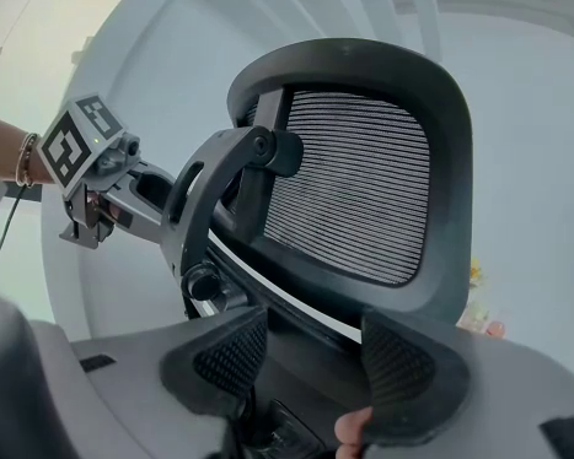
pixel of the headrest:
[350, 185]
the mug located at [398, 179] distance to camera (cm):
Mug not found
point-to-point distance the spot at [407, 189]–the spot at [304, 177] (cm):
6.6
